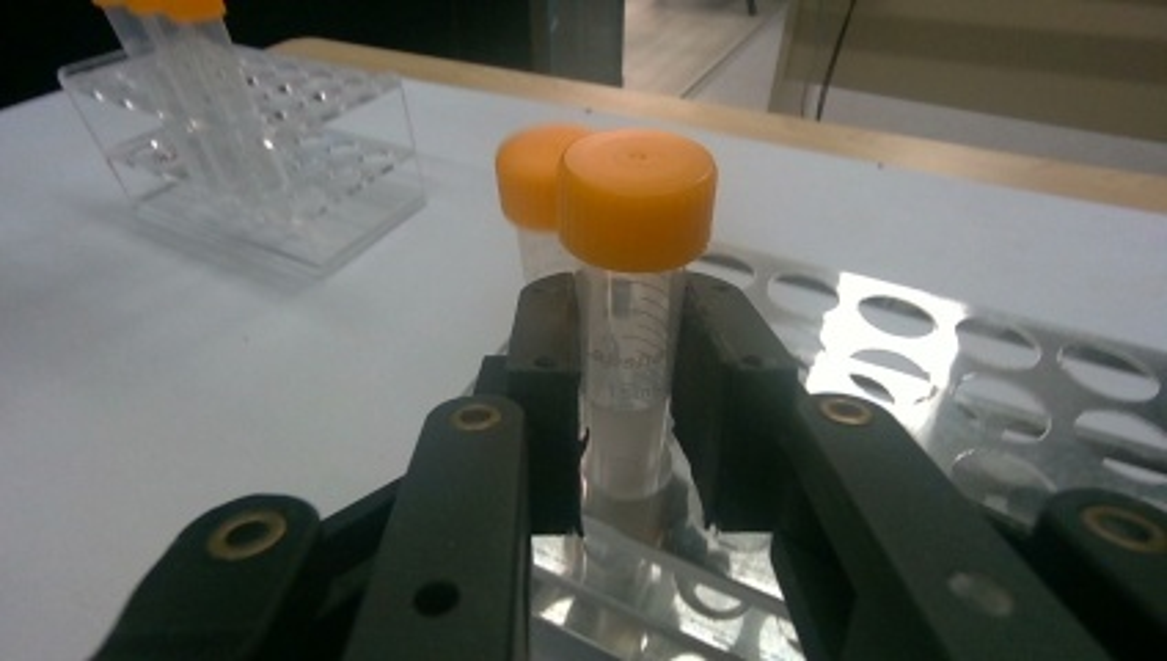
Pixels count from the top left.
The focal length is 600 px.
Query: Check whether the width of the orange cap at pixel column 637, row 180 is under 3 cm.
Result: Yes.
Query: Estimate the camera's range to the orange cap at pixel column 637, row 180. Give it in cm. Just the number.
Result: 7.1
